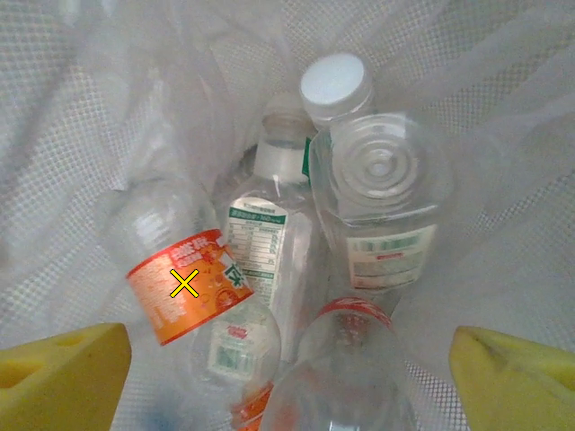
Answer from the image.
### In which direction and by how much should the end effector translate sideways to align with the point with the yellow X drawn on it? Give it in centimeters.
Left by 5.0 cm

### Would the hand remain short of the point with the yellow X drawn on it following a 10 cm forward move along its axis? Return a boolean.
False

